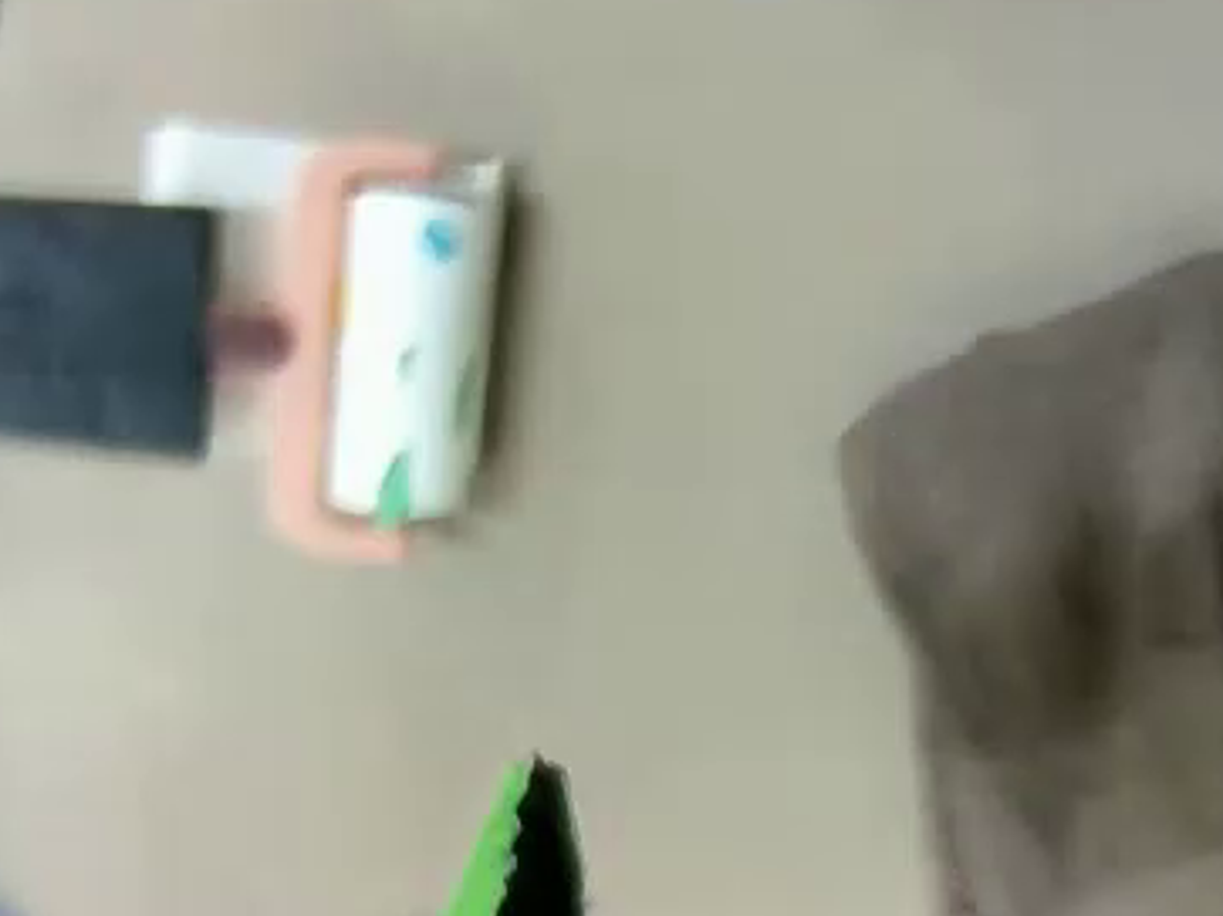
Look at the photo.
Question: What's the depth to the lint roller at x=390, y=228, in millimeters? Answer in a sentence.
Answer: The lint roller at x=390, y=228 is at a depth of 361 millimeters.

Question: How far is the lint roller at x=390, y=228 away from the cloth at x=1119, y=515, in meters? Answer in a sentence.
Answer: In the real scene, the lint roller at x=390, y=228 and the cloth at x=1119, y=515 are separated by 0.222 meters, point to point.

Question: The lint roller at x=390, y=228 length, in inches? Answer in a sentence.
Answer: In real life, the lint roller at x=390, y=228 is about 5.1 inches long.

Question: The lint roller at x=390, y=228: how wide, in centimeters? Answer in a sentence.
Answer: The physical width of the lint roller at x=390, y=228 comes out to 6.3 centimeters.

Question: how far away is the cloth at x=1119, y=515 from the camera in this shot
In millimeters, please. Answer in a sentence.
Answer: Relative to the camera, the cloth at x=1119, y=515 sits at a depth of 283 millimeters.

